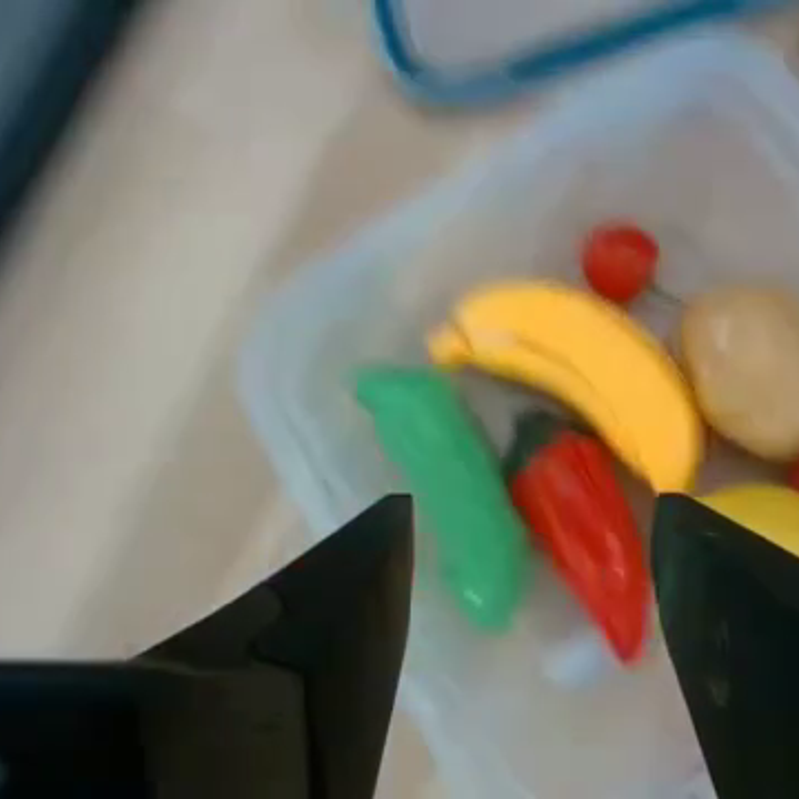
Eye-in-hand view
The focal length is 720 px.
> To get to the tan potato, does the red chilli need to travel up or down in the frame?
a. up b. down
a. up
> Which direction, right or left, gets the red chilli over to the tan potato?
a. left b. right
b. right
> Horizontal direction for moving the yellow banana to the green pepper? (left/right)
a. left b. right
a. left
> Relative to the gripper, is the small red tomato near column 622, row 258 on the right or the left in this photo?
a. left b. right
b. right
